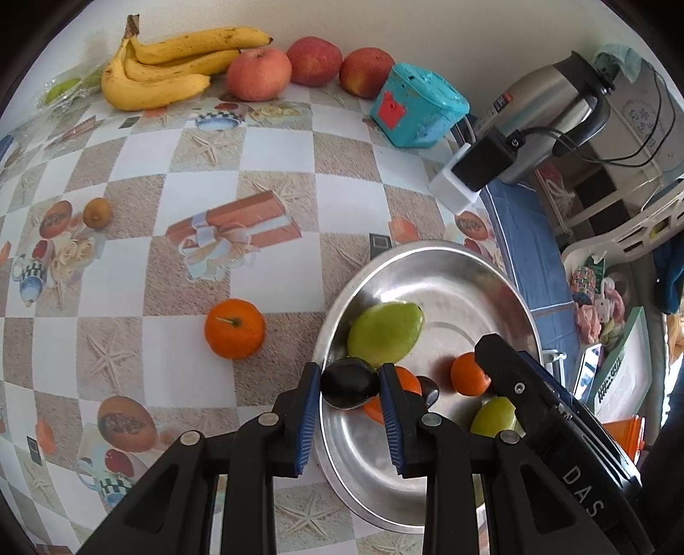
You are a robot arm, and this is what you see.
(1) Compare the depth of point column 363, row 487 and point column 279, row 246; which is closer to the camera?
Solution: point column 363, row 487
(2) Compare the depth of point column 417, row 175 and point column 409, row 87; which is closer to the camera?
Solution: point column 409, row 87
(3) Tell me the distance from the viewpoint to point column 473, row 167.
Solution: roughly 216 millimetres
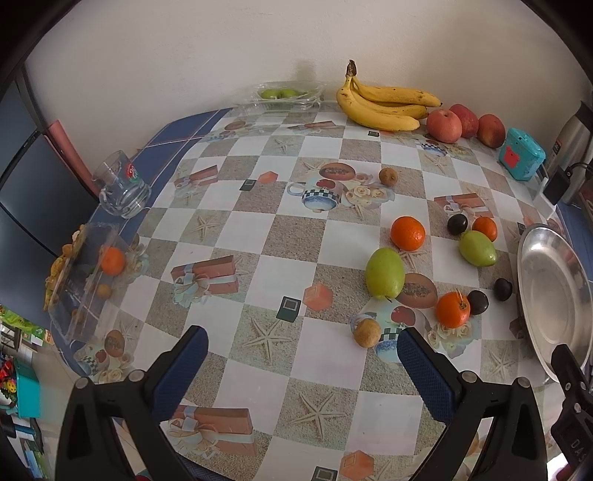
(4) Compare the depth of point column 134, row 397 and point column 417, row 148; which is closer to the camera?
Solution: point column 134, row 397
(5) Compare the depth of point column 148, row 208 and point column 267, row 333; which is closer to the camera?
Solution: point column 267, row 333
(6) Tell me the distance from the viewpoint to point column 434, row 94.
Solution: roughly 349 millimetres
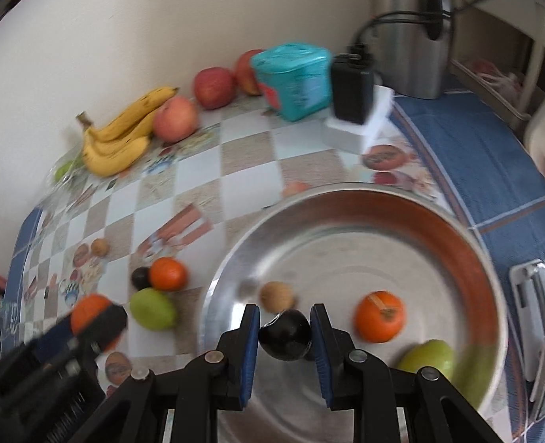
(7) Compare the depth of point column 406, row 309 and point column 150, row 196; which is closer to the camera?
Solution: point column 406, row 309
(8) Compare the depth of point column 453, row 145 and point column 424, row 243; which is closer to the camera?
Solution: point column 424, row 243
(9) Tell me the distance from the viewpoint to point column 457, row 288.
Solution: roughly 146 millimetres
